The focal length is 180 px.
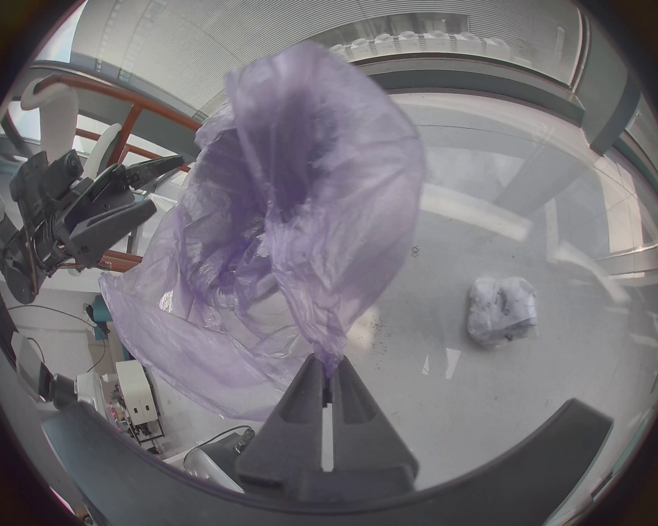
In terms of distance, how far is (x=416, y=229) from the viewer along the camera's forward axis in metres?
0.287

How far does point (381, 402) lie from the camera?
0.273 m
